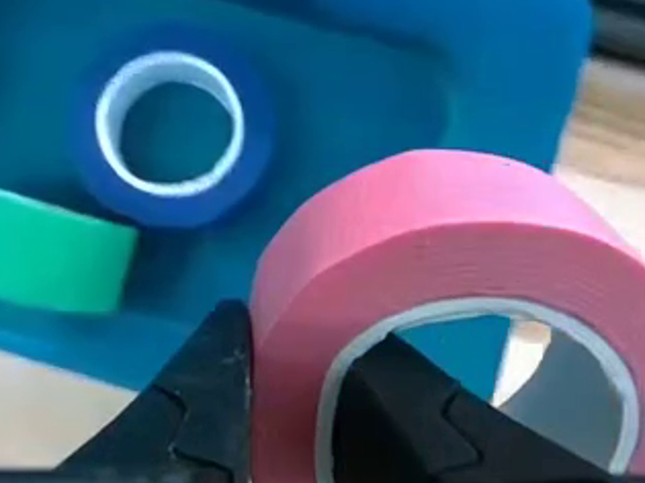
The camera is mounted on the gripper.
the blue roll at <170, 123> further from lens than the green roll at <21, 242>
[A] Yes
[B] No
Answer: [A]
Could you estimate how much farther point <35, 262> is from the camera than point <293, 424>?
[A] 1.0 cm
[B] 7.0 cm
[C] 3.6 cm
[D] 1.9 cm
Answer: [B]
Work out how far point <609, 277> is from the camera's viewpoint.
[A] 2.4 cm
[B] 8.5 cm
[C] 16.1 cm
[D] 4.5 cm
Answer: [B]
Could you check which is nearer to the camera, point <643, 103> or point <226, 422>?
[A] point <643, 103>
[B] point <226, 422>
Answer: [B]
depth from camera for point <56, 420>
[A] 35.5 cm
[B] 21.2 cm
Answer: [B]
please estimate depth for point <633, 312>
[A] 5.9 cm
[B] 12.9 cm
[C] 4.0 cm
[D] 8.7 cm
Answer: [D]
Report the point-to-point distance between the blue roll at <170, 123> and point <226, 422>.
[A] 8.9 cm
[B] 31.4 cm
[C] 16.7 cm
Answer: [C]
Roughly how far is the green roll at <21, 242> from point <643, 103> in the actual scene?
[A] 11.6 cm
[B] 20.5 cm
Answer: [B]
